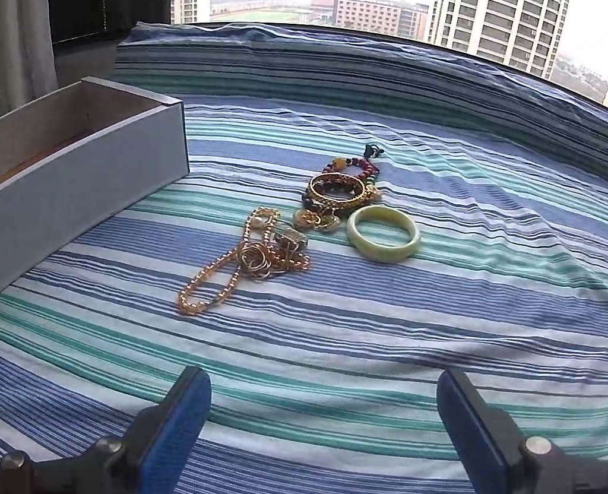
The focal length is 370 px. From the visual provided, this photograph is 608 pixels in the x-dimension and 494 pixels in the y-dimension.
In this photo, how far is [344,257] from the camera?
0.347m

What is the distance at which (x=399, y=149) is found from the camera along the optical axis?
0.533 m

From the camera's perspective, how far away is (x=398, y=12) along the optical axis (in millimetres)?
691

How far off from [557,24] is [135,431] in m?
1.001

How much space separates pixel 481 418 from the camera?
0.078m

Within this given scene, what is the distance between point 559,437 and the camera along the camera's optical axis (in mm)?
204

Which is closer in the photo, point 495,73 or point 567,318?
point 567,318

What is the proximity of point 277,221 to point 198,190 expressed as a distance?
11.4 centimetres

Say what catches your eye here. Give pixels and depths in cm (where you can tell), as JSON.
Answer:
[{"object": "grey box", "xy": [31, 193], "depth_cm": 27.9}, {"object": "gold bead chain", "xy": [233, 270]}, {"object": "pale green bangle", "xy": [383, 233]}, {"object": "striped bedspread", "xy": [447, 323], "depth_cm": 29.0}, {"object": "red bead bracelet", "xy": [352, 167]}]

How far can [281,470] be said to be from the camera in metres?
0.196

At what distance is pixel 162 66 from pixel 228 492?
2.581 ft

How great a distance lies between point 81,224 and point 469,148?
0.594 m

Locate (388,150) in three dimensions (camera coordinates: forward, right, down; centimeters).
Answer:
(52.6, 12.5, -14.6)

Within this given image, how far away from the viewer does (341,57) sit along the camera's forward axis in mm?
629

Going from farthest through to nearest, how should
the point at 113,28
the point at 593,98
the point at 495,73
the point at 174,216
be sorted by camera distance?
the point at 113,28 → the point at 593,98 → the point at 495,73 → the point at 174,216

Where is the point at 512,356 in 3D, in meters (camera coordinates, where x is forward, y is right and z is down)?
(0.264, 0.176, 0.091)

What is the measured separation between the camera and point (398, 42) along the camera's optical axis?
667 mm

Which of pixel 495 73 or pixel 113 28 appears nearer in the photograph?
pixel 495 73
